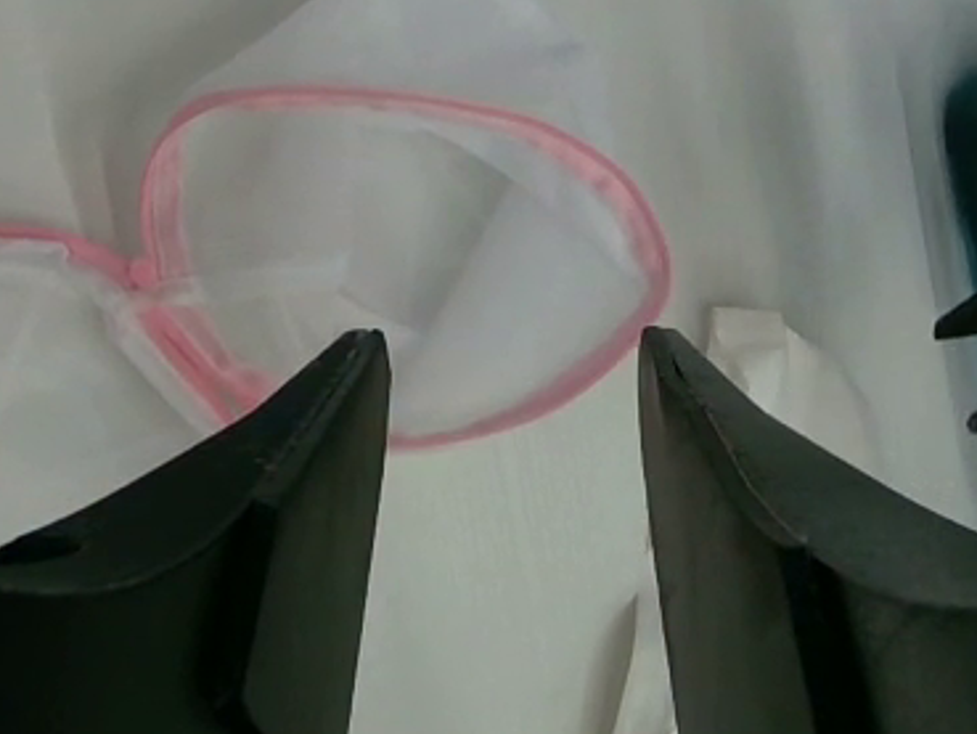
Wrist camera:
How far are the fingers' ends from the white pouch at pixel (414, 226), in m?
~0.273 m
